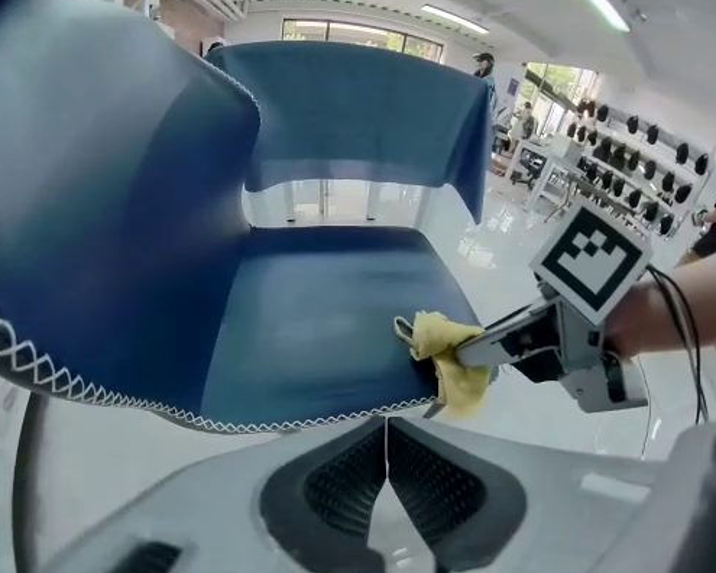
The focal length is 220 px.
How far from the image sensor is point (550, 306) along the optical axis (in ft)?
0.394

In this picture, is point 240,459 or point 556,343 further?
point 556,343

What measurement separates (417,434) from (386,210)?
5.303 ft

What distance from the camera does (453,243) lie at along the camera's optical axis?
1.360 meters

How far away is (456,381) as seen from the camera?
21.0 centimetres

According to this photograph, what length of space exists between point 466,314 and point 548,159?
293.4 centimetres

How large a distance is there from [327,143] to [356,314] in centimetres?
40.3

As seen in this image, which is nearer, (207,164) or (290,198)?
(207,164)

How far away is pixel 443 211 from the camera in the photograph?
171.8cm

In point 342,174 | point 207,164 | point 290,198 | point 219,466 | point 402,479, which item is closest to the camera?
point 219,466

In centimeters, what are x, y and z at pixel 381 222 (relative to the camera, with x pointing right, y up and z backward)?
(14.8, 43.0, -142.9)

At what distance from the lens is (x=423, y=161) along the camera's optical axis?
527mm

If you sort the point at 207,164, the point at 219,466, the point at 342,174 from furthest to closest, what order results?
1. the point at 342,174
2. the point at 207,164
3. the point at 219,466

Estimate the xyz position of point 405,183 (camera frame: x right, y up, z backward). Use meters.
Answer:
(0.125, 0.287, -0.568)

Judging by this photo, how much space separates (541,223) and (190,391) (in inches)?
124.86

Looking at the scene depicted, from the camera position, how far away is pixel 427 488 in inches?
2.49

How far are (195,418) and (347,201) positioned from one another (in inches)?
63.78

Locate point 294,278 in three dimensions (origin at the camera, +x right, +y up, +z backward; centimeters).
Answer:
(-10.0, 1.3, -34.1)

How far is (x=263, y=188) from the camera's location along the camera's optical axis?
0.501 meters

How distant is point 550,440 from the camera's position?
1.687 feet

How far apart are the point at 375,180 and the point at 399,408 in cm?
53.1

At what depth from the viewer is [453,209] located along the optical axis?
5.884ft

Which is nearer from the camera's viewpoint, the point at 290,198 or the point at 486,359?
the point at 486,359
